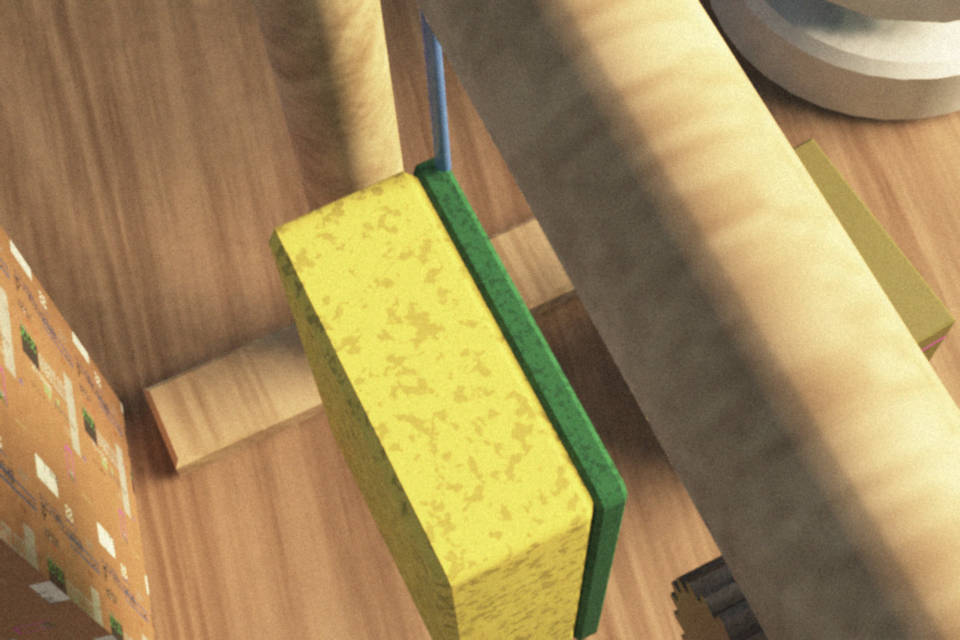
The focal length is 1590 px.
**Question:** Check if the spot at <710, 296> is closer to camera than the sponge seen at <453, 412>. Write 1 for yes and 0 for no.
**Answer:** 1

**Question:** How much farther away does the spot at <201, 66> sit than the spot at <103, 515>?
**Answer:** About 12.2 cm

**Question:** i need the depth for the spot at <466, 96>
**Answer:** About 57.2 cm

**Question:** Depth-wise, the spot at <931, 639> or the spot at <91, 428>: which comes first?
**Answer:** The spot at <931, 639>

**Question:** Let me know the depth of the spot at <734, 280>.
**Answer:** About 15.1 cm

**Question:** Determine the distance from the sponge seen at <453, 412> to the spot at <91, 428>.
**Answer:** About 22.5 cm

